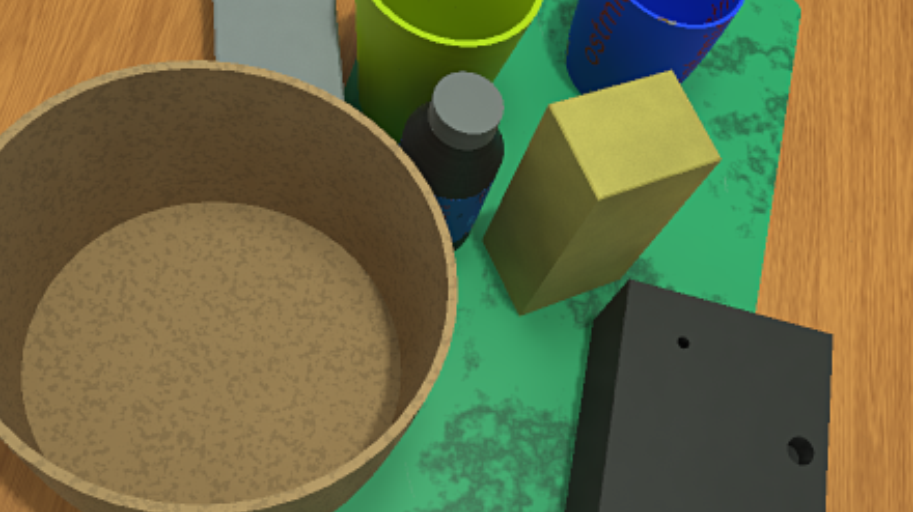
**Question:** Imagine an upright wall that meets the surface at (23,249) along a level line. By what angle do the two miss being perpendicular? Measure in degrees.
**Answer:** 88

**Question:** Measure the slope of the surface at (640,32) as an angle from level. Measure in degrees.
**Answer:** 89

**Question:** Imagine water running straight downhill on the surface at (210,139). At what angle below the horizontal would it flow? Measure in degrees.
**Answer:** 88

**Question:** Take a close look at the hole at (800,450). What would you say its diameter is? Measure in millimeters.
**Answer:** 14

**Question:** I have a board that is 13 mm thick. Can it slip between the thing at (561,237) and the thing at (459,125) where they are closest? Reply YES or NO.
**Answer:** NO

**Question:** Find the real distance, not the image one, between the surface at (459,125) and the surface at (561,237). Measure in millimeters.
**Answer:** 64

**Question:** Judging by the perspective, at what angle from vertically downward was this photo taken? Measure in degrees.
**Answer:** 28

